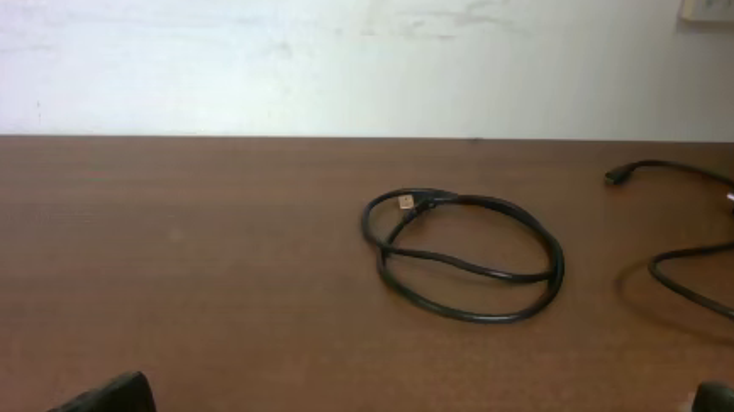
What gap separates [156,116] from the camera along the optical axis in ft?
2.052

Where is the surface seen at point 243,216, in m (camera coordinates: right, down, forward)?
(-0.104, 0.009, 0.483)

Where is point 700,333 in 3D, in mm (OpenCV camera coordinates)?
(222, 85, 343)

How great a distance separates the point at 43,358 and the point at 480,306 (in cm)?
27.1

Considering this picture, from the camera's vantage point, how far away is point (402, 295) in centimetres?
38.6

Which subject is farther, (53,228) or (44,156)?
(44,156)

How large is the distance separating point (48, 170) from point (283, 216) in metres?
0.254

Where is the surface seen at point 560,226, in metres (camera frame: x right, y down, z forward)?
(0.168, 0.018, 0.462)

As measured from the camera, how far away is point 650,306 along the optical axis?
36.9 cm

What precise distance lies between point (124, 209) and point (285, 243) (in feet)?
0.510

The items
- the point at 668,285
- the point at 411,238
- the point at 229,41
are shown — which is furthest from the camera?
the point at 229,41

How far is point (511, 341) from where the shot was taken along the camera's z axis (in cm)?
34.3

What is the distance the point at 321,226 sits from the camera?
46.8 centimetres

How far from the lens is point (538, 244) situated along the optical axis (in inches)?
17.28

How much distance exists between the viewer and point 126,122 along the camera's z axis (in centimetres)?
63.0

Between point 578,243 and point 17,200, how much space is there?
484 mm

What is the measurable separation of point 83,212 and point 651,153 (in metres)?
0.574

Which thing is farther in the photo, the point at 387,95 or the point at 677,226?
the point at 387,95

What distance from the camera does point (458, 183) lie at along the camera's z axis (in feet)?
1.737

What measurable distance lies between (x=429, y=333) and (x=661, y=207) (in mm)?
281

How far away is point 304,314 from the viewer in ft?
1.220

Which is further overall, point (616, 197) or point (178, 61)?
point (178, 61)

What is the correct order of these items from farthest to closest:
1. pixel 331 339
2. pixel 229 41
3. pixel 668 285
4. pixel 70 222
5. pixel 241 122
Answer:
pixel 241 122 > pixel 229 41 > pixel 70 222 > pixel 668 285 > pixel 331 339
